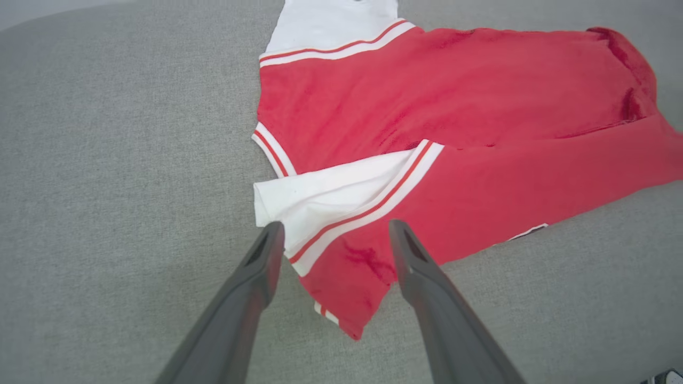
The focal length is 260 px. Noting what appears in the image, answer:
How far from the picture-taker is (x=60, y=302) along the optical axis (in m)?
0.169

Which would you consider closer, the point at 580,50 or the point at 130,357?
the point at 130,357

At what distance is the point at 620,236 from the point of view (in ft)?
0.746

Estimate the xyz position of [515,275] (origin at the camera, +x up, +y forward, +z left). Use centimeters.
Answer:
(-7.7, 20.7, -14.2)

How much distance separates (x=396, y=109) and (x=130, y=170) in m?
0.231

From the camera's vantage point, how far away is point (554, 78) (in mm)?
279

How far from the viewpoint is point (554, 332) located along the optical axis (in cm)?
19.9

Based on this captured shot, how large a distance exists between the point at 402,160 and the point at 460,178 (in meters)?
0.049

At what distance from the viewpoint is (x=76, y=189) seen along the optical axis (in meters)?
0.198

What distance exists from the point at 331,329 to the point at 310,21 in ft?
1.009

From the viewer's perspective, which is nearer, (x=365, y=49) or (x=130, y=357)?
(x=130, y=357)

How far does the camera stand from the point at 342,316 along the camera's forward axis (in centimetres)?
16.4

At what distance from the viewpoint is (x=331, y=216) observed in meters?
0.185

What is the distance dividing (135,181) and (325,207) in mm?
154

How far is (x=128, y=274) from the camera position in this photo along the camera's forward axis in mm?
178

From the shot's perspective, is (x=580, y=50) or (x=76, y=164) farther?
(x=580, y=50)

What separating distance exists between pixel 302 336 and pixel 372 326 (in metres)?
0.050

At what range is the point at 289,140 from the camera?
21.8 centimetres

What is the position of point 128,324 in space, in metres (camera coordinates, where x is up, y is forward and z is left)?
(-0.097, 0.169, 0.143)

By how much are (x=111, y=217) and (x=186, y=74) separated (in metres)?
0.147

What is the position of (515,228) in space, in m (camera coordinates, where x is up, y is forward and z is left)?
(-0.039, 0.212, -0.145)
